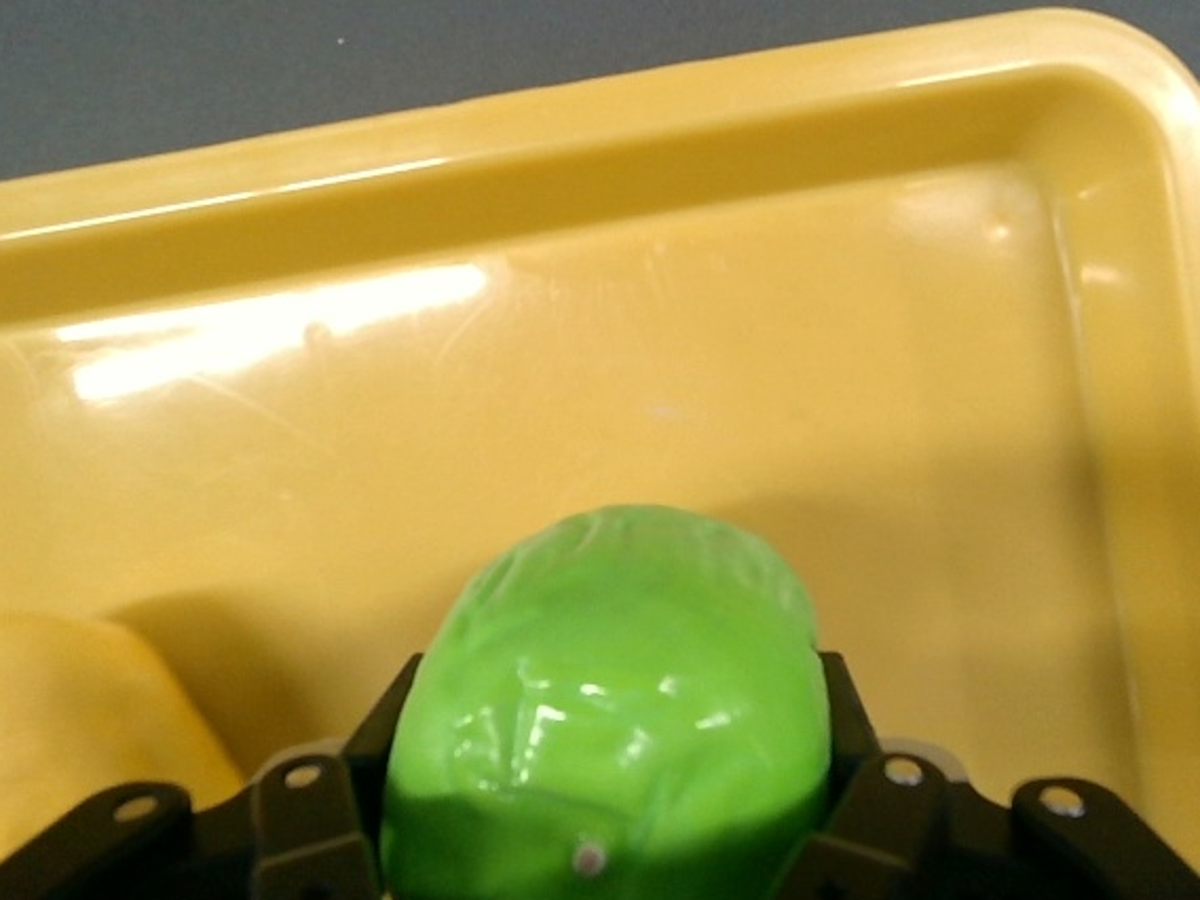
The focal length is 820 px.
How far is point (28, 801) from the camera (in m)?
0.142
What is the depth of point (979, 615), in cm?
20.0
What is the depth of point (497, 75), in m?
0.201
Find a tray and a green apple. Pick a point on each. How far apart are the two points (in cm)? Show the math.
Tray: pixel (829, 324), depth ≈ 20.0 cm
Green apple: pixel (607, 727), depth ≈ 11.6 cm
Offset across the image ≈ 8.2 cm
Depth offset = 20.0 − 11.6 = 8.4 cm
Straight-line distance = √(offset across the image² + depth offset²) = √(8.2² + 8.4²) = 11.7 cm
